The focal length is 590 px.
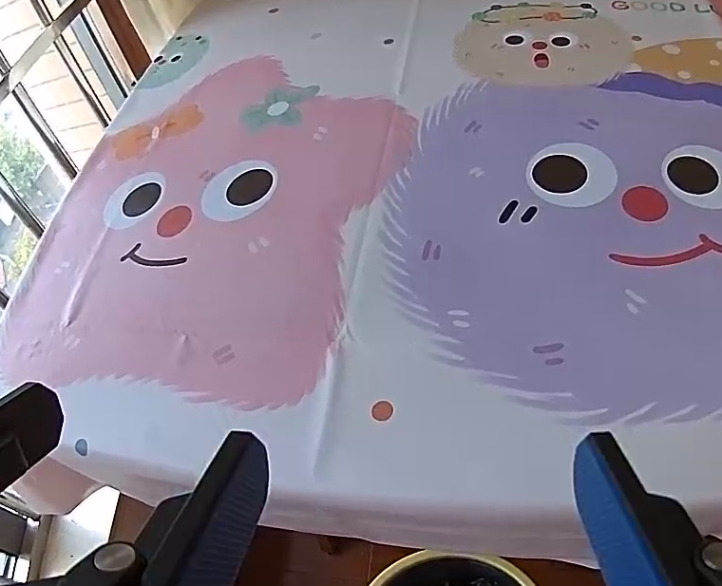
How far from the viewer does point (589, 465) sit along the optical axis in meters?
0.109

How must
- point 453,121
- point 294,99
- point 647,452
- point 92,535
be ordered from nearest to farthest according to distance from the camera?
1. point 647,452
2. point 453,121
3. point 294,99
4. point 92,535

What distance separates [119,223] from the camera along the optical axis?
509 mm

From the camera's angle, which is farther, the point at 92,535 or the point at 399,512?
the point at 92,535

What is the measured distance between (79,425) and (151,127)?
34.2 centimetres

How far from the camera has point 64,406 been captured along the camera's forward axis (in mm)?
403

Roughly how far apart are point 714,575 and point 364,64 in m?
0.564

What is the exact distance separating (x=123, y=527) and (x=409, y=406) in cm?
61.4

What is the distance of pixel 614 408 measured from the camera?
0.304 m

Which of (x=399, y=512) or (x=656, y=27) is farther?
(x=656, y=27)

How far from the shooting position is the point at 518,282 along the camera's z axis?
36.9 cm

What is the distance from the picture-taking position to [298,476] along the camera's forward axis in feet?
1.085

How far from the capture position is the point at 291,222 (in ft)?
1.476

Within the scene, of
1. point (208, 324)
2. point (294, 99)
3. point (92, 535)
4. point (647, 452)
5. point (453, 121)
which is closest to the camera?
point (647, 452)

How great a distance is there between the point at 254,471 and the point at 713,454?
0.269 meters

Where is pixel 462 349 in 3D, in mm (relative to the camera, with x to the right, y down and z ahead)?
(61, 35, 351)

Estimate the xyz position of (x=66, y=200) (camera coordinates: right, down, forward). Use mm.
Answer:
(-315, -94, 557)

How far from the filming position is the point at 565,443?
30.1 cm

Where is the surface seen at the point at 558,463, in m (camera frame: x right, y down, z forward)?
(0.105, 0.094, 0.295)

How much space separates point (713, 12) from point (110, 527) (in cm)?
99.4

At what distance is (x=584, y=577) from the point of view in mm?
816

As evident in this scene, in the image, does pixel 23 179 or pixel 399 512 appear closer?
pixel 399 512

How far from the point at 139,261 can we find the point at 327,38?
0.327m
